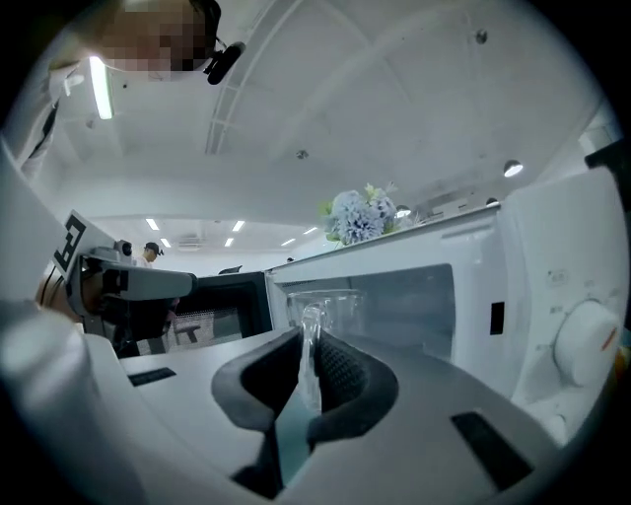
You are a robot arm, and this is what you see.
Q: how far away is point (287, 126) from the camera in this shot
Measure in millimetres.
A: 2080mm.
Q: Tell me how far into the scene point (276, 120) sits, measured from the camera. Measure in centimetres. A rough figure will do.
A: 193cm.
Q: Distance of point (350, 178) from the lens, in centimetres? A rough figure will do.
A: 348cm.
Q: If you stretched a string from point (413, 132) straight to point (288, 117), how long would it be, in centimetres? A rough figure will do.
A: 255cm.
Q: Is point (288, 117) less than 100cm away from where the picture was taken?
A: No.
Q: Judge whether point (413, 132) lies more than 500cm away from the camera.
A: No.
